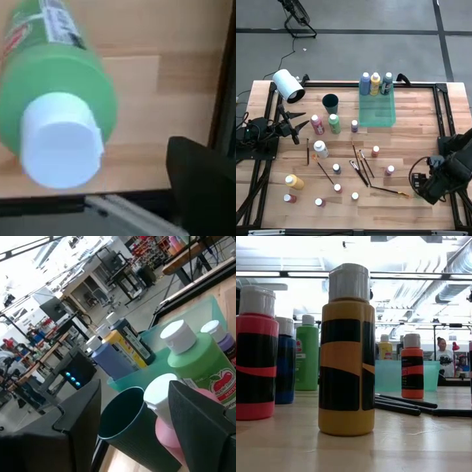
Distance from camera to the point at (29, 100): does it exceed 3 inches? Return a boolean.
True

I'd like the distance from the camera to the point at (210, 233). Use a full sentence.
The estimated depth of the point at (210, 233) from the camera is 3.6 inches.

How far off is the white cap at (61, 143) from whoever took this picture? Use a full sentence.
In camera coordinates, the white cap at (61, 143) has a depth of 4.7 inches.

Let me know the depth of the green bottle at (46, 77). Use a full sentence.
In this image, the depth of the green bottle at (46, 77) is roughly 5.2 inches.

